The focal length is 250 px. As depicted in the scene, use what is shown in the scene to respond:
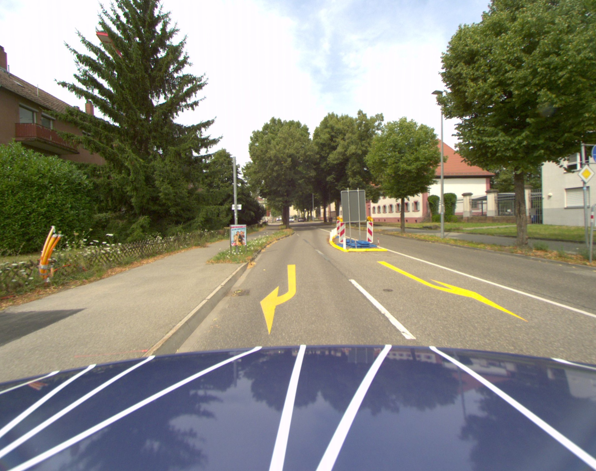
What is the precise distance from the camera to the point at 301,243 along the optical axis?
1529cm

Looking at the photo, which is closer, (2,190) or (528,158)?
(528,158)

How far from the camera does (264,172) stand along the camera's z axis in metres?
27.3

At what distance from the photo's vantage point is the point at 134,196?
46.3ft

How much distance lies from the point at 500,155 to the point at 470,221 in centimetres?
2324

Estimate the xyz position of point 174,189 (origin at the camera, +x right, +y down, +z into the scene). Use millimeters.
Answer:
(-7796, -2945, 15913)

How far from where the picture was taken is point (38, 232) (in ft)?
35.7

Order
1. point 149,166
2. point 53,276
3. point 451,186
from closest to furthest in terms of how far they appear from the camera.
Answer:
1. point 53,276
2. point 149,166
3. point 451,186

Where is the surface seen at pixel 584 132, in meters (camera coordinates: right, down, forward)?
(9.13, -3.29, 7.63)

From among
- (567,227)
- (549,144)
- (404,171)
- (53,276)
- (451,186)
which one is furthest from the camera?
(451,186)

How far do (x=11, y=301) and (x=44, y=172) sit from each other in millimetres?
9396

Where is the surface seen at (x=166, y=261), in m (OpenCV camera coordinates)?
(-5.11, 0.99, 10.00)

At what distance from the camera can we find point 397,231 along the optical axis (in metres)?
23.2

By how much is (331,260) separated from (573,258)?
8400 millimetres

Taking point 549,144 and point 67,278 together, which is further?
point 549,144

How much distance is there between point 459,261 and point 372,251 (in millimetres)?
3669

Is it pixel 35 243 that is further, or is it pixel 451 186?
pixel 451 186

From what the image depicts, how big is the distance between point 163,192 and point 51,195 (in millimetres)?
4569

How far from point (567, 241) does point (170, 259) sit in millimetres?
17839

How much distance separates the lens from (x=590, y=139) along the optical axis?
7.79 m

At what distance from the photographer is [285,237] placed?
20.2 m

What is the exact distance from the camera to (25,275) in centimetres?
554

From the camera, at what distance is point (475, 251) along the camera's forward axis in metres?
11.0
